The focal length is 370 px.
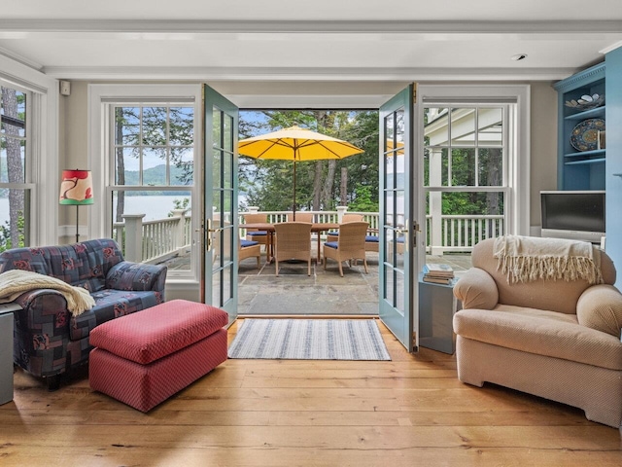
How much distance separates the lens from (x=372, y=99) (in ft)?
12.3

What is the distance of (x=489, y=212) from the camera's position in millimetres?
4363

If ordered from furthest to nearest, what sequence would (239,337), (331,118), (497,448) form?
(331,118) → (239,337) → (497,448)

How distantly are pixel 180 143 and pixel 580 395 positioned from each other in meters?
3.72

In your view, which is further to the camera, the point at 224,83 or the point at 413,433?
the point at 224,83

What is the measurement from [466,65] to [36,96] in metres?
4.07

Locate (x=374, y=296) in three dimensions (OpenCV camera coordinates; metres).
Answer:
(0.78, 0.76, 4.46)

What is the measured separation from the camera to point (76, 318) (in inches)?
88.7

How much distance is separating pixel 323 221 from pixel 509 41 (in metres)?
6.17

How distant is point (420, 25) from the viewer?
105 inches

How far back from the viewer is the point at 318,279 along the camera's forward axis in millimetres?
5395

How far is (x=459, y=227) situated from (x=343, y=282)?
188 centimetres

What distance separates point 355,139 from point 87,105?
7.80 metres

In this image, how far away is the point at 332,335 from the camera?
318 cm

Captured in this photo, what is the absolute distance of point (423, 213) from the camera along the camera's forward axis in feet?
11.6

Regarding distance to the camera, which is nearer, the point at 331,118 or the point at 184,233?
the point at 184,233

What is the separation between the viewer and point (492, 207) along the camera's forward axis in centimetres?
423

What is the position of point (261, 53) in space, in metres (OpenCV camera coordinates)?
(-0.42, -1.54, 3.13)

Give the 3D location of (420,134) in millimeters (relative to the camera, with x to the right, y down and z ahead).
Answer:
(1031, -930, 3451)

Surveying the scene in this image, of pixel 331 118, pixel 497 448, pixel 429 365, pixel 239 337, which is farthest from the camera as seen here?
pixel 331 118

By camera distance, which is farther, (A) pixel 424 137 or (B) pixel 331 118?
(B) pixel 331 118

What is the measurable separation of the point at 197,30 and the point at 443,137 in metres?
2.52

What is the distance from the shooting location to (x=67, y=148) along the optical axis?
3.67 meters
